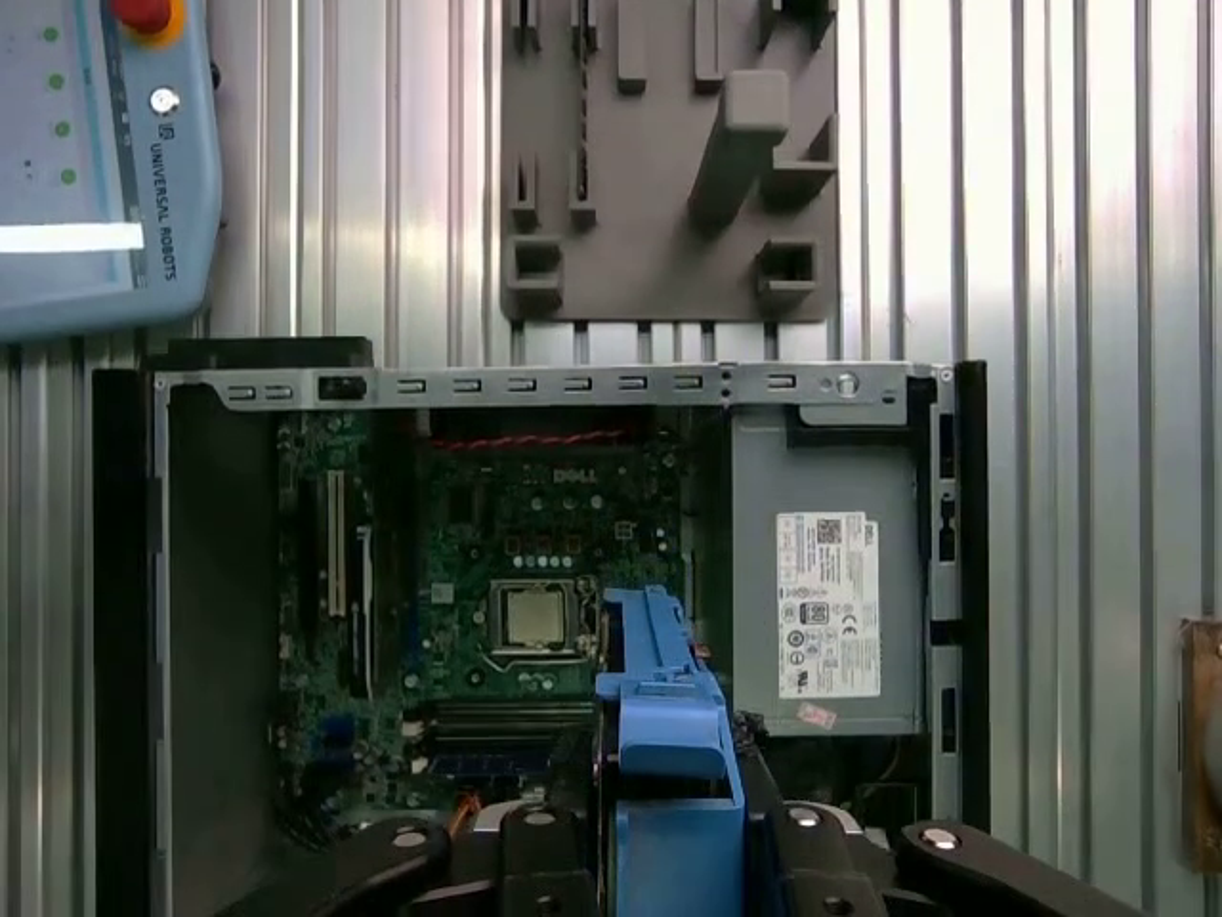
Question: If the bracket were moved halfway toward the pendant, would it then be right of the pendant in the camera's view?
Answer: Yes.

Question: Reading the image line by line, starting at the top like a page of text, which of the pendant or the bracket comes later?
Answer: The bracket.

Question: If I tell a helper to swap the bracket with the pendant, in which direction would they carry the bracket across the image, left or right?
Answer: Left.

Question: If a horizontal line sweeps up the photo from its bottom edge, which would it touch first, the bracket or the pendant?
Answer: The bracket.

